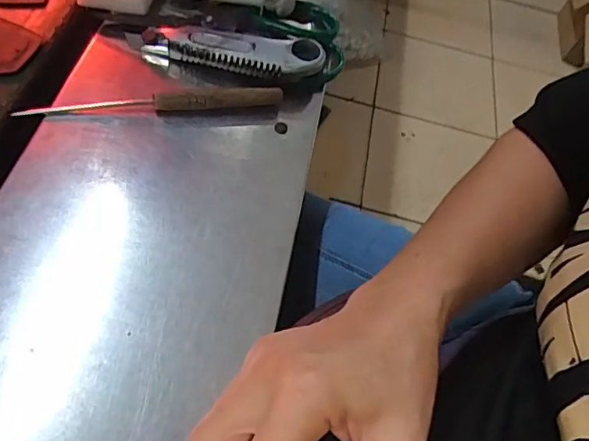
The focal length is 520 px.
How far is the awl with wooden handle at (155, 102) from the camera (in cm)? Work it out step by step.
Edge pixels: (14, 112), (283, 95)
True span across the line of sight ≈ 20.3 cm
Span in pixels = sqrt((283 - 14)^2 + (112 - 95)^2) = 270 px
Distance from the camera = focal length * true span / span in pixels = 520 * 20.3 / 270 = 39.1 cm
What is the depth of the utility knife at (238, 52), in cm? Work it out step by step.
Edge pixels: (125, 38), (325, 61)
True span across the line of sight ≈ 16.3 cm
Span in pixels = sqrt((325 - 125)^2 + (61 - 38)^2) = 201 px
Distance from the camera = focal length * true span / span in pixels = 520 * 16.3 / 201 = 42.2 cm
